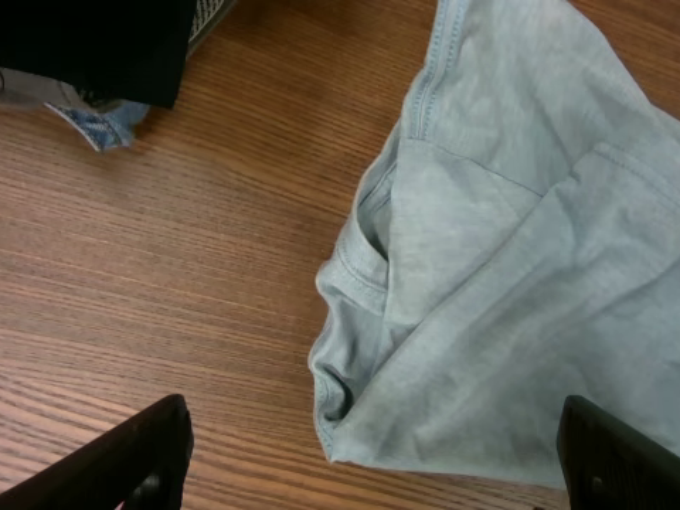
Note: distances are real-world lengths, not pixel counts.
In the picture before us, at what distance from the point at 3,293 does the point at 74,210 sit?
51 mm

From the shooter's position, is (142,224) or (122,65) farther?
(142,224)

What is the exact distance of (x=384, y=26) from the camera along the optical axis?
0.713 feet

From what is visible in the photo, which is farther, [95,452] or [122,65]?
[122,65]

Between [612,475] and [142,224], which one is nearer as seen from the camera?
[612,475]

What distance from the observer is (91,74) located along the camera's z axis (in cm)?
11.6

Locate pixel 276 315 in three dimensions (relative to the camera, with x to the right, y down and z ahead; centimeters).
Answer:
(-3.1, 3.0, 23.2)

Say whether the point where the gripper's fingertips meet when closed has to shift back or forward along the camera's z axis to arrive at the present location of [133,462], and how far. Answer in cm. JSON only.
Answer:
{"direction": "back", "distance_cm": 1.8}

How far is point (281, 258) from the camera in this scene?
0.749 ft

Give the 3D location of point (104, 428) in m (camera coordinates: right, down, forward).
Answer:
(-0.115, 0.085, 0.234)

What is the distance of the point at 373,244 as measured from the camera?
230 millimetres

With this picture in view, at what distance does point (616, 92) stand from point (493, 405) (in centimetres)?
17.2

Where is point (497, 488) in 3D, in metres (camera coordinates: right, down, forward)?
(0.090, 0.132, 0.252)

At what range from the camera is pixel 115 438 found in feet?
0.250

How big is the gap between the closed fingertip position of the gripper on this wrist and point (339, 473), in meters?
0.171

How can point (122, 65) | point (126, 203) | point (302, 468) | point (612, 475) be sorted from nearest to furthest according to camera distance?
point (612, 475), point (122, 65), point (126, 203), point (302, 468)

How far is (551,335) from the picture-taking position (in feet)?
0.759

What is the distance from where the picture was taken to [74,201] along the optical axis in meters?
0.219

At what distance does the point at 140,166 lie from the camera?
0.219m

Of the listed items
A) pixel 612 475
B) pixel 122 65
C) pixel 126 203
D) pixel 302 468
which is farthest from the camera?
pixel 302 468

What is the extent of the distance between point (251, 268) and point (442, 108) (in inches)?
4.81

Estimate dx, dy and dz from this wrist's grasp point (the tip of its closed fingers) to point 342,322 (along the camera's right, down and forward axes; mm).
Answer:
(-6, -1, 133)

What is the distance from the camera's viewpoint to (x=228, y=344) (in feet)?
0.762

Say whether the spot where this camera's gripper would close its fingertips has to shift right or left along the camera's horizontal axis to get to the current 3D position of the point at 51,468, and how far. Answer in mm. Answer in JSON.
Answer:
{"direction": "left", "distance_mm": 48}

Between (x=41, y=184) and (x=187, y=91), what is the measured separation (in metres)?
0.078

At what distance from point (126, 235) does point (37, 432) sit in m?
0.106
